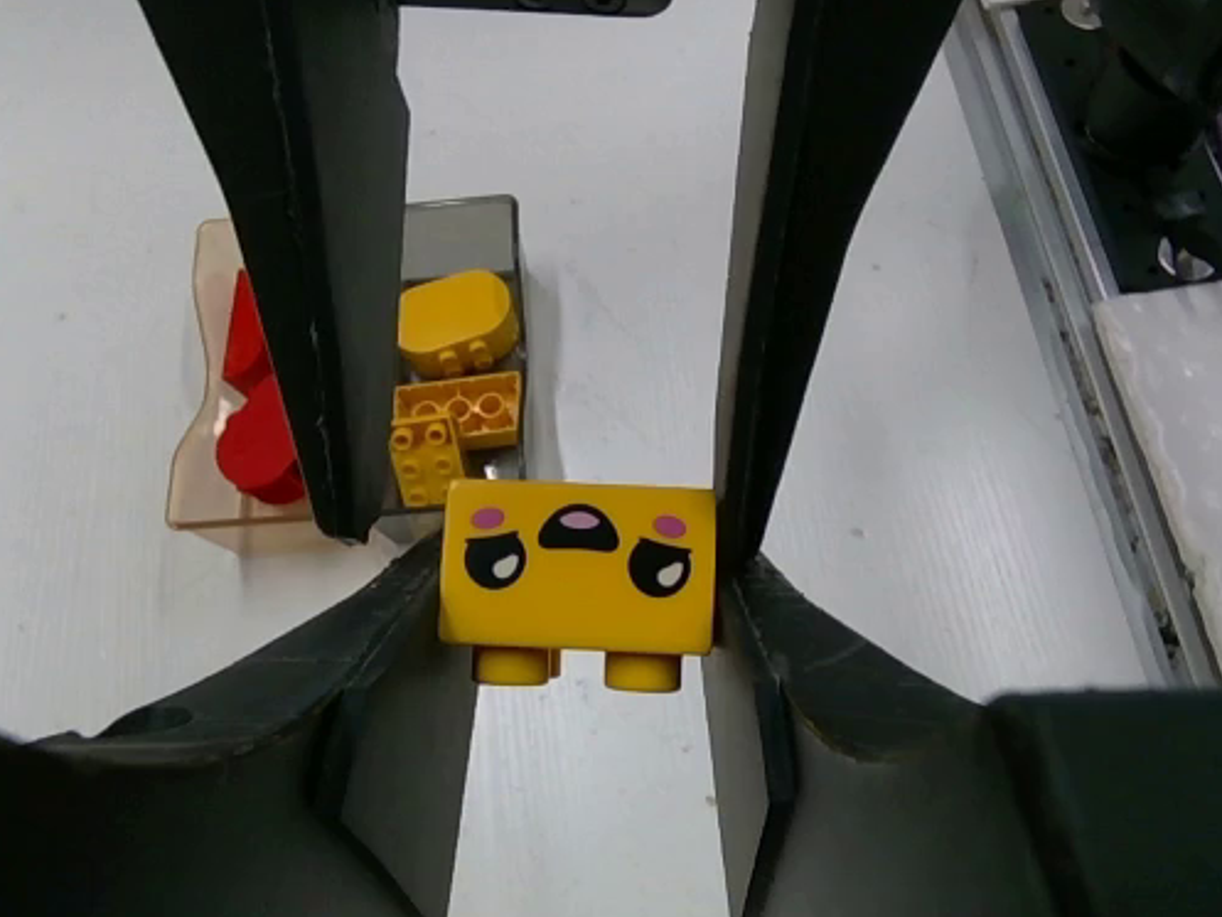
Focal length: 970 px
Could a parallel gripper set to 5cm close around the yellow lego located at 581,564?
yes
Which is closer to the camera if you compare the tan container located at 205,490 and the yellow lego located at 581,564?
yellow lego
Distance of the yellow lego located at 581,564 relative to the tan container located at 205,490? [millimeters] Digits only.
391
